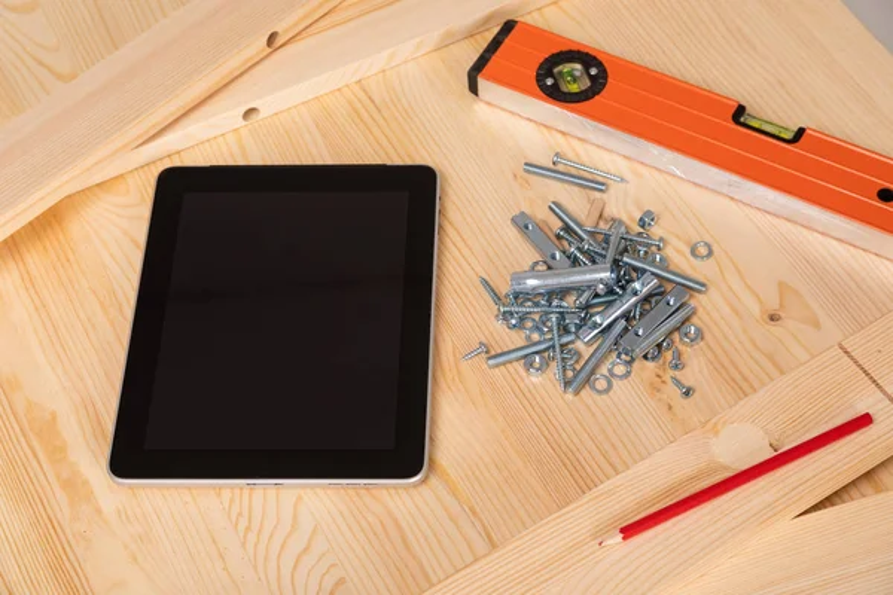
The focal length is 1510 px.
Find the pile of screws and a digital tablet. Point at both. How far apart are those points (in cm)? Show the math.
Pile of screws: pixel (594, 304), depth ≈ 97.1 cm
Digital tablet: pixel (282, 329), depth ≈ 94.7 cm
Offset in the image plane ≈ 19.9 cm
Depth offset = 97.1 - 94.7 = 2.4 cm
Straight-line distance = √(offset in the image plane² + depth offset²) = √(19.9² + 2.4²) = 20.0 cm
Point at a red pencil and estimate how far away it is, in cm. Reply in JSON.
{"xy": [738, 479], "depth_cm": 88.9}
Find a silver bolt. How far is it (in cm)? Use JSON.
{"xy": [564, 177], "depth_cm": 100.9}
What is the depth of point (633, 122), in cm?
100.4
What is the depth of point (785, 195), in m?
0.96
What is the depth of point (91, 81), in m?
1.03
